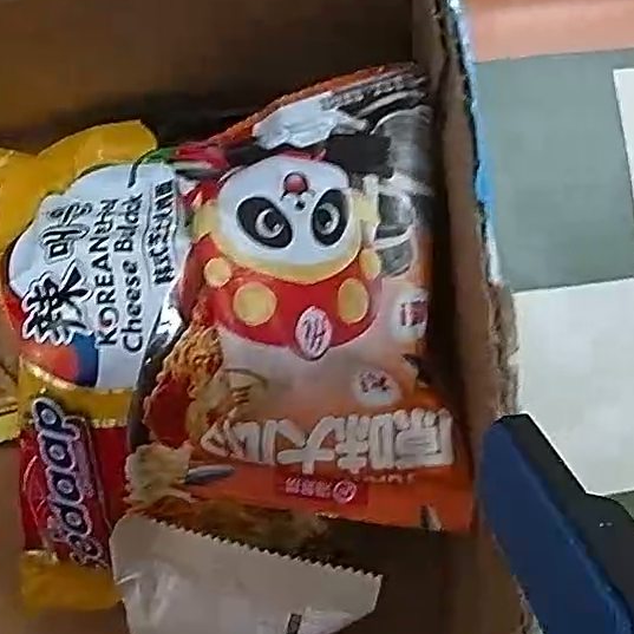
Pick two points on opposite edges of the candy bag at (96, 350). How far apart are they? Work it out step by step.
Real span ~ 12.1 cm
Opposite edges: (72, 135), (115, 518)
Apparent span = sqrt((115 - 72)**2 + (518 - 135)**2) = 385 px
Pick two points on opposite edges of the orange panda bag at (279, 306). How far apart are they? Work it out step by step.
Real span ~ 10.2 cm
Opposite edges: (259, 114), (302, 513)
Apparent span = sqrt((302 - 259)**2 + (513 - 114)**2) = 401 px
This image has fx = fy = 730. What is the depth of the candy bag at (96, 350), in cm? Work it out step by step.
Depth = focal length * real span / apparent span = 730 * 12.1 / 385 = 22.9 cm
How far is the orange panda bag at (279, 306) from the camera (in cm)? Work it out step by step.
Depth = focal length * real span / apparent span = 730 * 10.2 / 401 = 18.6 cm
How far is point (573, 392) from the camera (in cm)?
22.0
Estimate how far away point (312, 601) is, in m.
0.171
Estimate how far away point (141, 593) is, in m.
0.190
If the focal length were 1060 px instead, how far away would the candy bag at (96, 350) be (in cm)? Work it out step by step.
Depth = focal length * real span / apparent span = 1060 * 12.1 / 385 = 33.3 cm
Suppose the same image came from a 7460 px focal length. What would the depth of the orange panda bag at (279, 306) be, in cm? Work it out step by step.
Depth = focal length * real span / apparent span = 7460 * 10.2 / 401 = 189.8 cm
